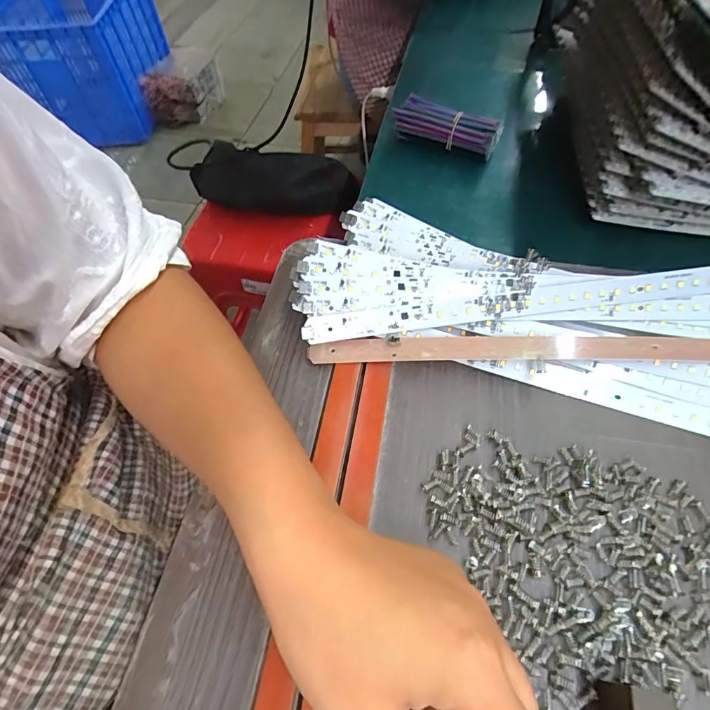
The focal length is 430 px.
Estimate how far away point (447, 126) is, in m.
0.420
